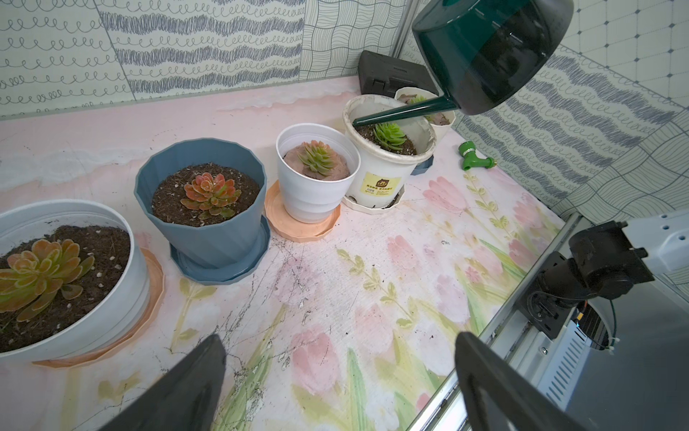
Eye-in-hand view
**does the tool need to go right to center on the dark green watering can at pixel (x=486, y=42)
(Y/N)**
Y

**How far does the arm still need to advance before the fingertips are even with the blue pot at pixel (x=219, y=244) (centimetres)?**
~17.0 centimetres

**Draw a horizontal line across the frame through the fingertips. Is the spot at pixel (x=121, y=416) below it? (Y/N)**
Y

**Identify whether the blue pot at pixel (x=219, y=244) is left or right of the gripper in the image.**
left

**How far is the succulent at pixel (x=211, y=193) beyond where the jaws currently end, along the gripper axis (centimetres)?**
~20.9 centimetres

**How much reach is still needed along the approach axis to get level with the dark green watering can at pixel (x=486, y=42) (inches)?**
~10.9 inches

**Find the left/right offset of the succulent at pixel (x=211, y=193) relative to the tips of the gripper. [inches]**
left by 6.1 inches

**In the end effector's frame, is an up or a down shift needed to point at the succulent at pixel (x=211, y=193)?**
down

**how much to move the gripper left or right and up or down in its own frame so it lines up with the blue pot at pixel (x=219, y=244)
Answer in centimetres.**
left by 13.9 centimetres / down by 7.1 centimetres

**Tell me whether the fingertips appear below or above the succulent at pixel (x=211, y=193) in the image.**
below

